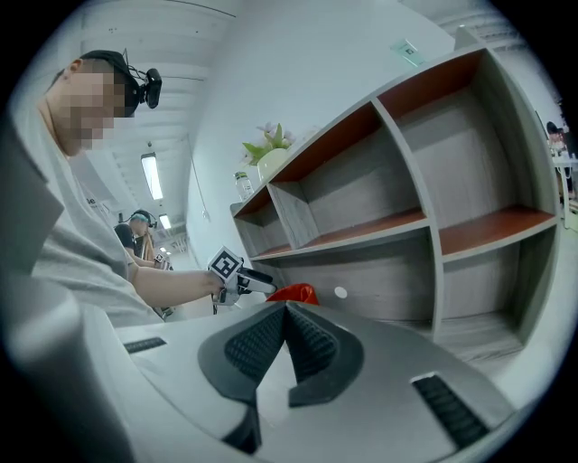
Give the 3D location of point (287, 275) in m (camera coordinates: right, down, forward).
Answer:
(-0.006, 0.224, 0.657)

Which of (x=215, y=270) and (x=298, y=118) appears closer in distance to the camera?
(x=215, y=270)

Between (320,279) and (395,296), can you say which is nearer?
(395,296)

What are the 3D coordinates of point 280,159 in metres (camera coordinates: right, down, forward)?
(-0.024, -0.203, 0.365)

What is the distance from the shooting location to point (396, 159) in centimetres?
24.5

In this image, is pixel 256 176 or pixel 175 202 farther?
pixel 175 202

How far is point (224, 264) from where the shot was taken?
1.026ft

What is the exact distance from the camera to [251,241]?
0.625 metres

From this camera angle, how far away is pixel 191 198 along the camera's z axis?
1.907 m

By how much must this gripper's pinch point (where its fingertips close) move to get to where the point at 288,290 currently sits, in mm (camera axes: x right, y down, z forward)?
(6, 180, 392)

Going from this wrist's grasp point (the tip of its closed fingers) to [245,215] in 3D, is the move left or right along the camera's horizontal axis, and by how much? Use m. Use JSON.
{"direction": "left", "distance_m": 0.202}

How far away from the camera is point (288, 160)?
0.302 m

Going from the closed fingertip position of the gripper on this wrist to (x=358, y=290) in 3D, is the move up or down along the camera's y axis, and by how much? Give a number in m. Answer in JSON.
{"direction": "down", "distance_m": 0.151}

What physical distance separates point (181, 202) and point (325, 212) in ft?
12.407

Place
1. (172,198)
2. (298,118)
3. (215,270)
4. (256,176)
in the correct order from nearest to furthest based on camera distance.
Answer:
(215,270), (298,118), (256,176), (172,198)

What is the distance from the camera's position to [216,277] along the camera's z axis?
0.316 metres

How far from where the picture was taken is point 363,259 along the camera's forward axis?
373mm

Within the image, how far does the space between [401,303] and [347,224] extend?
297mm

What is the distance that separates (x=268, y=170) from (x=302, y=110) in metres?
0.238

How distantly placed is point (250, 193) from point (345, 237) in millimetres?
478

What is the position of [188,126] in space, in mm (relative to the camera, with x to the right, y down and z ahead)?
(-1351, -1399, 1315)

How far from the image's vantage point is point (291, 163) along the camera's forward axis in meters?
0.308

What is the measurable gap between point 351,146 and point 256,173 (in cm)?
43.5

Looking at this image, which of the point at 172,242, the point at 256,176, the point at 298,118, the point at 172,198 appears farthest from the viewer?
the point at 172,242

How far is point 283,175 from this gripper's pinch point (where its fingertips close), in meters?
0.330

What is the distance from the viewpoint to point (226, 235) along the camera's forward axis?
1.105m

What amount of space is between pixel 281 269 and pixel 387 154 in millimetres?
632
